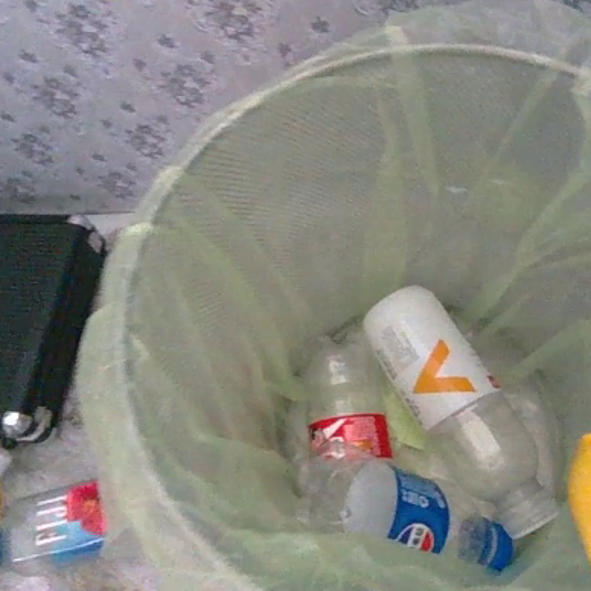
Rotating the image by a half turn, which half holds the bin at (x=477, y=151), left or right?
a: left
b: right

a

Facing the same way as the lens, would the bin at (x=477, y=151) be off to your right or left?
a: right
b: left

a

